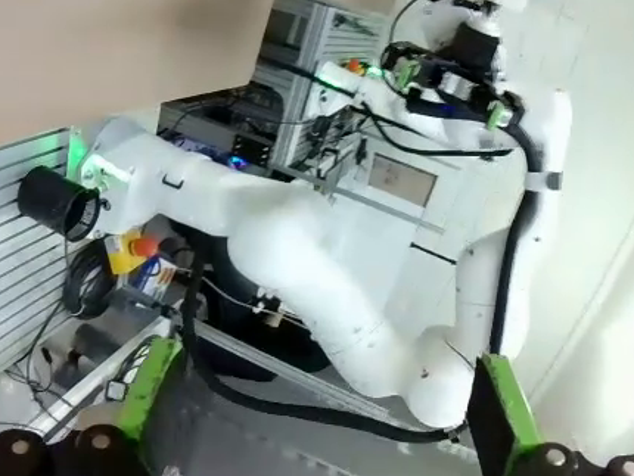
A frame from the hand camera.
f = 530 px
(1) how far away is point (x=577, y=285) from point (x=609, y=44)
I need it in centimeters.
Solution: 155.0 centimeters
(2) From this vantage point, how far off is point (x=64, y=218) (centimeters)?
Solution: 70.1 centimeters
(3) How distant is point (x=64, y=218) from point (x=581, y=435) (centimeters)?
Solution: 302.1 centimeters
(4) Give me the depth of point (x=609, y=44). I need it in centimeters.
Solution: 270.4 centimeters
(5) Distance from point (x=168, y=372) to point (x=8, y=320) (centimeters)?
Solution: 79.4 centimeters
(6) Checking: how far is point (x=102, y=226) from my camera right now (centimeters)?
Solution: 87.1 centimeters
